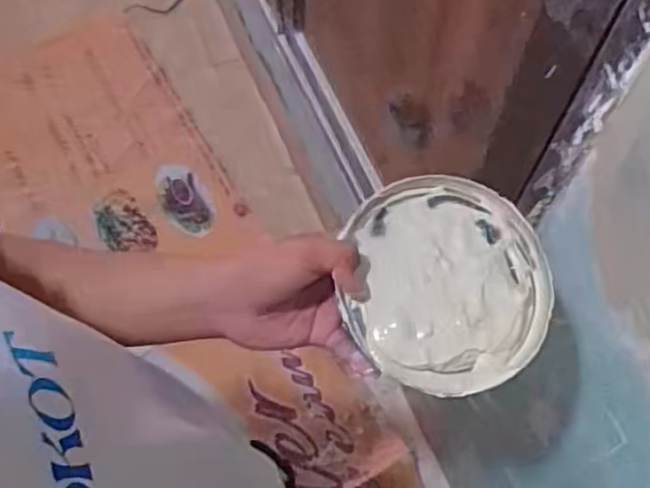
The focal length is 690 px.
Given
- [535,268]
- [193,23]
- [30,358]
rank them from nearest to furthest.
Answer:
[30,358] → [535,268] → [193,23]

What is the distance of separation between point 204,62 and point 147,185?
0.42m

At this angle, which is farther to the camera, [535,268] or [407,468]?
[407,468]

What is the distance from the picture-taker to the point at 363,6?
200.7 centimetres

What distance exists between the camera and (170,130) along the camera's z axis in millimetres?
1751

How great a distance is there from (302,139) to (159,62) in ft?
1.62

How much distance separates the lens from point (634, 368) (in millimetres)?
588

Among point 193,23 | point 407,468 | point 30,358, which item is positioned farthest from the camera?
point 193,23

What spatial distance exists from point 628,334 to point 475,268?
185 mm

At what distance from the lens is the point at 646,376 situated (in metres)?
0.57

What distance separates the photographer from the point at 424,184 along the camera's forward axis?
0.50 meters

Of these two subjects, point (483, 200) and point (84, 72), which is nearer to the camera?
point (483, 200)

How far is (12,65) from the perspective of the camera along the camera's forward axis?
70.49 inches

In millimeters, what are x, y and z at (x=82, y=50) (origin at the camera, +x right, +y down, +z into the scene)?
(-646, -516, 1839)

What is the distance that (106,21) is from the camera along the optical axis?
1.87 metres

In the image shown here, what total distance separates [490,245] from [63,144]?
146.6cm

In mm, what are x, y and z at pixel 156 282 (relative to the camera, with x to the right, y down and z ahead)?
(-115, 26, 472)

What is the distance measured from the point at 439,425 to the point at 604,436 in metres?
0.76

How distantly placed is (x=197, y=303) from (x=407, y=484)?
1063 mm

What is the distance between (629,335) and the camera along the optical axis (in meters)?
0.58

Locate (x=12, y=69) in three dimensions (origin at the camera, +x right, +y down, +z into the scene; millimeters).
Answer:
(-806, -450, 1788)

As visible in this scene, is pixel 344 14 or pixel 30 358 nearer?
pixel 30 358

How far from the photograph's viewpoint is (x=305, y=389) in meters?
1.49
